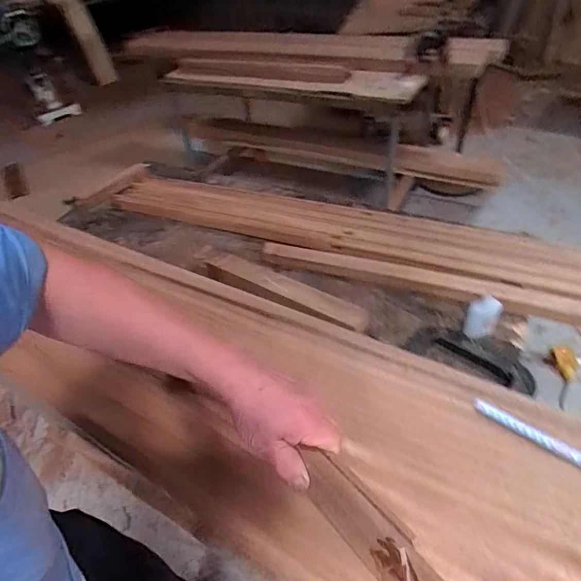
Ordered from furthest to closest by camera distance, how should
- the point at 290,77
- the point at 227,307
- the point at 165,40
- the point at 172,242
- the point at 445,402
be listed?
the point at 165,40, the point at 290,77, the point at 172,242, the point at 227,307, the point at 445,402

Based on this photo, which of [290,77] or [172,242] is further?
[290,77]

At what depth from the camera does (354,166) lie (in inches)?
85.16

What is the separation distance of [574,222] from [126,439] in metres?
2.29

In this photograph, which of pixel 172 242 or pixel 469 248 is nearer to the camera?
pixel 469 248

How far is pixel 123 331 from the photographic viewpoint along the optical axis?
1.188 feet

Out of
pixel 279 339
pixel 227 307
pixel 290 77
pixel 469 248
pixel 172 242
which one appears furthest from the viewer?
pixel 290 77

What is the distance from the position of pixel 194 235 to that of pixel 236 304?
390mm

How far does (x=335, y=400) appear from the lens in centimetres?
53.1

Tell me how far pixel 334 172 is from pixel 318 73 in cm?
102.3

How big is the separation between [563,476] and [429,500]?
149 mm

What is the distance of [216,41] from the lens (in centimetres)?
184.3

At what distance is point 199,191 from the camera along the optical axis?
108.7cm

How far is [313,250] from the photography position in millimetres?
851

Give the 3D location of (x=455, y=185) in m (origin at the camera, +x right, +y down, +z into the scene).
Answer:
(0.802, -0.509, 1.899)

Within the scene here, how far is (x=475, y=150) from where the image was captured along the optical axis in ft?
5.79

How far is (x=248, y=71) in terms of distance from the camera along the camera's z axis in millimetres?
1780

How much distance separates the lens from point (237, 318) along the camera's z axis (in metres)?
0.67

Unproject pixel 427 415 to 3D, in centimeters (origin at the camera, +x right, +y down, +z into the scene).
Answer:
(17.6, 16.1, 50.2)

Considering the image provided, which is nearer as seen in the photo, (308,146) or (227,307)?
(227,307)

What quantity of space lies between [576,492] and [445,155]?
1678 millimetres

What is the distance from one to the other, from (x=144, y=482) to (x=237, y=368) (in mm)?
878

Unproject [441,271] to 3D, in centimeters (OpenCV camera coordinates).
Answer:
(29.2, -3.6, 75.4)
